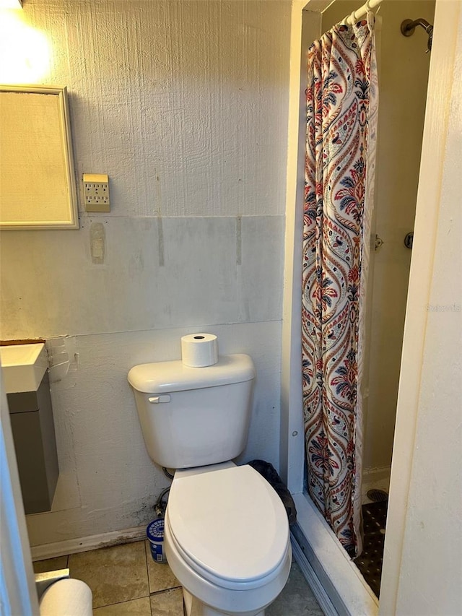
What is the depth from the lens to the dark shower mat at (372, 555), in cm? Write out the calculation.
Edge pixels: (386, 500), (377, 598)
Real size across the view ≈ 38.2 cm
Size in pixels = √((386 - 377)² + (598 - 500)²) = 98 px
Focal length ≈ 410 px
Depth = focal length × real size / size in pixels = 410 × 38.2 / 98 = 159.8 cm
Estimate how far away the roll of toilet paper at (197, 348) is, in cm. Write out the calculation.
Edge pixels: (181, 351), (218, 351)
Real size across the view ≈ 13.4 cm
Size in pixels = 218 - 181 = 37 px
Depth = focal length × real size / size in pixels = 410 × 13.4 / 37 = 148.5 cm
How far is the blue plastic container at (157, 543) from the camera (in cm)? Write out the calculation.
Edge pixels: (156, 518), (159, 563)
Real size across the view ≈ 17.2 cm
Size in pixels = √((159 - 156)² + (563 - 518)²) = 45 px
Depth = focal length × real size / size in pixels = 410 × 17.2 / 45 = 156.7 cm
